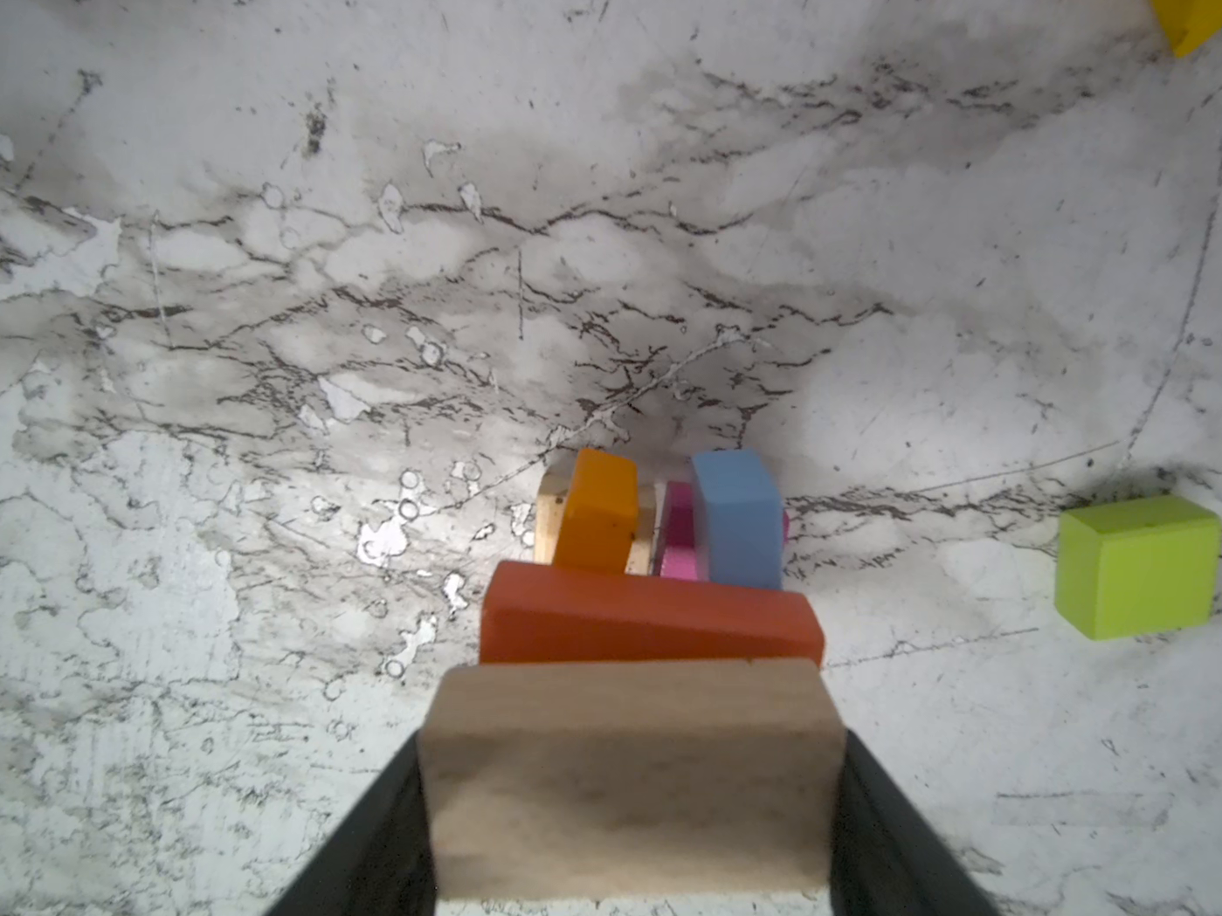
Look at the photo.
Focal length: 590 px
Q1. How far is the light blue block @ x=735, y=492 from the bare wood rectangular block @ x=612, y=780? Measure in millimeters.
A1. 53 millimeters

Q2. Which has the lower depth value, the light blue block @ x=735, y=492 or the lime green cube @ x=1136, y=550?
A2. The light blue block

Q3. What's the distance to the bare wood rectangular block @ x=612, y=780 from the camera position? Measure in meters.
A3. 0.083 meters

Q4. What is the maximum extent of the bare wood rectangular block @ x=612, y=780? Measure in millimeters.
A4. 59 millimeters

